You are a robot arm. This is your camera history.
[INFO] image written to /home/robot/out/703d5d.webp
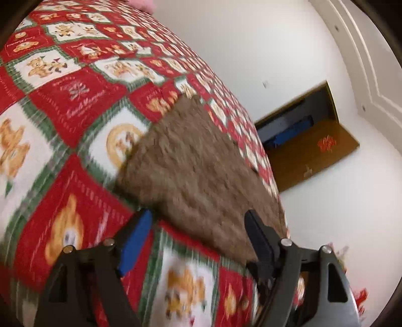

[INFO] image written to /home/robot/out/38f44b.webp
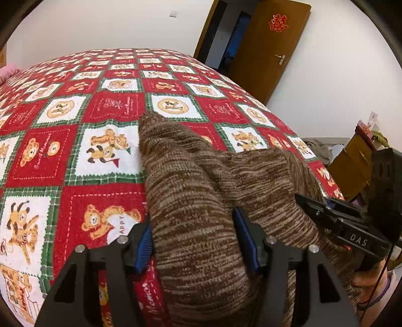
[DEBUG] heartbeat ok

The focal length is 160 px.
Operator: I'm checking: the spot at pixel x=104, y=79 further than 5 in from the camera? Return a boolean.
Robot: True
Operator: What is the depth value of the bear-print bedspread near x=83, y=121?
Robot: Approx. 6.6 in
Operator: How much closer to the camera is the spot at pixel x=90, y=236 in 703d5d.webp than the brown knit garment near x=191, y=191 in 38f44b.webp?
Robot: 1.3 in
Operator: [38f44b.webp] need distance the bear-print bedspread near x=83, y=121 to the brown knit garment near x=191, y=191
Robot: Approx. 7.6 in
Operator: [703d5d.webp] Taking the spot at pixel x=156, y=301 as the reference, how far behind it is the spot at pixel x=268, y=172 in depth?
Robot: Approx. 20.2 in
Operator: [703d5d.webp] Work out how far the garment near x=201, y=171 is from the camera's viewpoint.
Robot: Approx. 7.0 in
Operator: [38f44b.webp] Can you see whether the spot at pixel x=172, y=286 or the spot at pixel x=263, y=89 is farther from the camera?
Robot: The spot at pixel x=263, y=89
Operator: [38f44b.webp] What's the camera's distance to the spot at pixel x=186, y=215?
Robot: Approx. 3.5 in
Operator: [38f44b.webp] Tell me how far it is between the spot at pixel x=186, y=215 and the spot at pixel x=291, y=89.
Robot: Approx. 85.1 in
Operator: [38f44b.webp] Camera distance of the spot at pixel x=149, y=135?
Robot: Approx. 5.5 in
